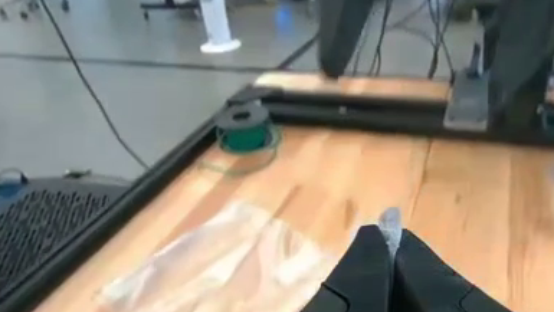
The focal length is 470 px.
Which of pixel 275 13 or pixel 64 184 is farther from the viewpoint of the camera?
pixel 275 13

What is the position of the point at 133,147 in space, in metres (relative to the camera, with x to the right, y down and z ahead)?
(-0.682, -0.039, 2.368)

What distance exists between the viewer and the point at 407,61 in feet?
8.428

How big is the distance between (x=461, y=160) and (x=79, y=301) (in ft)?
1.297

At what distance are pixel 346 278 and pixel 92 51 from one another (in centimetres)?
417.7

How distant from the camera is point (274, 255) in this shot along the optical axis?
41.2 centimetres

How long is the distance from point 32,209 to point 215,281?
0.556 m

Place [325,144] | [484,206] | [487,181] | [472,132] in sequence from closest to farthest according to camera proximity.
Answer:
[484,206], [487,181], [472,132], [325,144]

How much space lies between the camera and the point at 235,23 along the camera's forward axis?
13.666 feet

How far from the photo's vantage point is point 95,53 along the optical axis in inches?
150.57

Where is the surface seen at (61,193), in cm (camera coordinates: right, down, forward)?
(-36.7, 6.6, 85.8)

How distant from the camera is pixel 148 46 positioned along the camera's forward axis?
3.833 meters

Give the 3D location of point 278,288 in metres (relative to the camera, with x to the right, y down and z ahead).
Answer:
(0.002, 0.107, 0.378)

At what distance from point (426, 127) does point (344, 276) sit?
504 millimetres

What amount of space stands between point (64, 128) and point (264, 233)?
8.186 ft

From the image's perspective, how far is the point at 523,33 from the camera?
0.122 m

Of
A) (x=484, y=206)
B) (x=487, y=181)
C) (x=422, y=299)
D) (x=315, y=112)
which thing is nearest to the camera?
(x=422, y=299)

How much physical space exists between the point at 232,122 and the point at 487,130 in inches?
12.03

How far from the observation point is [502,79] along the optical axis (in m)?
0.121

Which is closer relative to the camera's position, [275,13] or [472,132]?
[472,132]

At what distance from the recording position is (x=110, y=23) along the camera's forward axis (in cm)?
459.9

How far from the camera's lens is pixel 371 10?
165 millimetres

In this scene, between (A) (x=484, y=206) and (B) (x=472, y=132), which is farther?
(B) (x=472, y=132)
